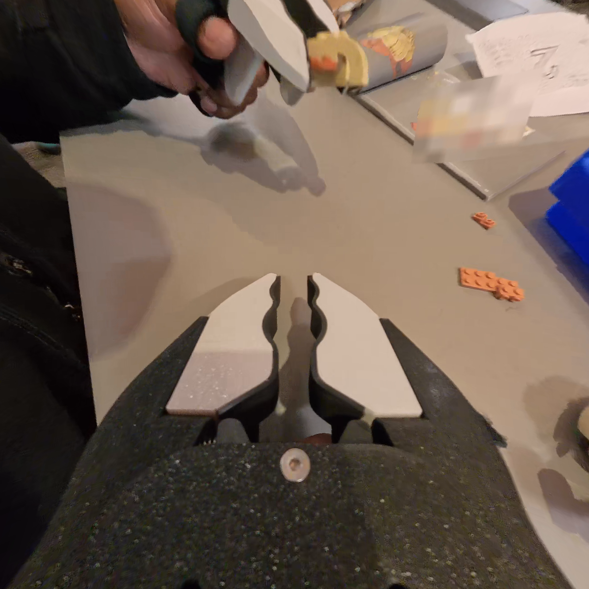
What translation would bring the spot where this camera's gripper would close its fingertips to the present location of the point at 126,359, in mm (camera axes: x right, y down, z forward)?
(-107, 51, 14)

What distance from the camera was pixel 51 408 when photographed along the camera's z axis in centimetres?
13.1

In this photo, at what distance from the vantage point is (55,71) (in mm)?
199

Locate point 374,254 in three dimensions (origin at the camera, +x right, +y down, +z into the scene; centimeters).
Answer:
(6.4, -3.2, 19.6)

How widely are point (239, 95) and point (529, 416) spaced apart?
0.27 m

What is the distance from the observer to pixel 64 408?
0.450 feet

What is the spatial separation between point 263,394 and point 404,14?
590 mm

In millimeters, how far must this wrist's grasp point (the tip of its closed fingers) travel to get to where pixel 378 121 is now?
237

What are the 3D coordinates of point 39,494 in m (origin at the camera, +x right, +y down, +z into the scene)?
(-0.119, 0.093, 0.115)

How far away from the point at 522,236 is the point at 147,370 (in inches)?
10.92

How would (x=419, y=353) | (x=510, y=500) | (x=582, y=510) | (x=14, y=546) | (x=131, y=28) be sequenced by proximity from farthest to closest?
(x=131, y=28)
(x=582, y=510)
(x=14, y=546)
(x=419, y=353)
(x=510, y=500)

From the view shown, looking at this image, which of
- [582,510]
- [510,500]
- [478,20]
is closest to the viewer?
[510,500]

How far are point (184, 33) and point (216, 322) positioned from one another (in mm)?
184

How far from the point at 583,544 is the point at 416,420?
15.8cm

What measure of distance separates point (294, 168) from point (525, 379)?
242 mm

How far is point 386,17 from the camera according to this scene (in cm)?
37.9

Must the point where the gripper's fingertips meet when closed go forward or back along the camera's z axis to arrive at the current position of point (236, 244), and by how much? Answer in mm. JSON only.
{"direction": "forward", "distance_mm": 54}

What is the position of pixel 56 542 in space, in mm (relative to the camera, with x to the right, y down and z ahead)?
(-41, 43, 42)

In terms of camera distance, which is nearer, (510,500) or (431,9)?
(510,500)

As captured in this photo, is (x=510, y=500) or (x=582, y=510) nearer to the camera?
(x=510, y=500)

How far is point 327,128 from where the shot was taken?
0.26 m

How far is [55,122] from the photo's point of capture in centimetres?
24.2

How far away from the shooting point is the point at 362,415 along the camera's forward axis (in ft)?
0.21

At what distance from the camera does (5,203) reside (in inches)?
6.13

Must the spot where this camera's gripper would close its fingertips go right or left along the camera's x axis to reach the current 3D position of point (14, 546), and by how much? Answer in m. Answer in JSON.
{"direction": "left", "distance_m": 0.122}

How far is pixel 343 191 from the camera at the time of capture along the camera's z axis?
0.736 feet
